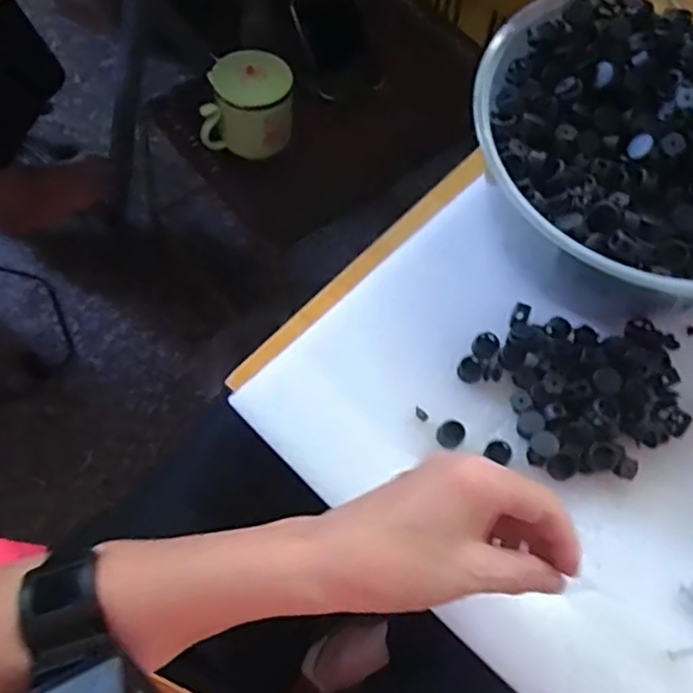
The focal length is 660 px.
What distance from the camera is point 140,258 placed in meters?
1.248

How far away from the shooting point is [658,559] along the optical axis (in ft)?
1.340

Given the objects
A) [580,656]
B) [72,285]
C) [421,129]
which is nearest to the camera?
[580,656]

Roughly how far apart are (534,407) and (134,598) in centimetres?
27.2

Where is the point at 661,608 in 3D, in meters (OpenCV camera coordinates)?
(0.190, 0.158, 0.396)

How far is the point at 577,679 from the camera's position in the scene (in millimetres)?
382

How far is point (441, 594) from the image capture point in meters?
0.310

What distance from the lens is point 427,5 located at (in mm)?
872

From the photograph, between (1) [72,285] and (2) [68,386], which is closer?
(2) [68,386]

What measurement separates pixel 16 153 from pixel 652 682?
1350 millimetres

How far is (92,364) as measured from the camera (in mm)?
1145

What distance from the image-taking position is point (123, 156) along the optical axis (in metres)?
1.148

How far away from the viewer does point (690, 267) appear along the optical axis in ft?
1.373

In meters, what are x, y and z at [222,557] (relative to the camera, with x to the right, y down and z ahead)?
(-0.059, 0.101, 0.311)

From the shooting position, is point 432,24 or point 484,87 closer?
point 484,87

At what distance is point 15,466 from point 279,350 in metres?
0.734

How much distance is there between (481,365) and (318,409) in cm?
11.6

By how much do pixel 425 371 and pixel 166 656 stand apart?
0.240 meters

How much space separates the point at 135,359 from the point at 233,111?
1.870 ft

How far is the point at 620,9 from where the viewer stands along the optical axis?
1.589 ft

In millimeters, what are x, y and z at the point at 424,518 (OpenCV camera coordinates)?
(37, 82, 309)

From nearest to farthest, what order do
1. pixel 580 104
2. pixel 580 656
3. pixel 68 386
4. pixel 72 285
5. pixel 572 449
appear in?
pixel 580 656
pixel 572 449
pixel 580 104
pixel 68 386
pixel 72 285
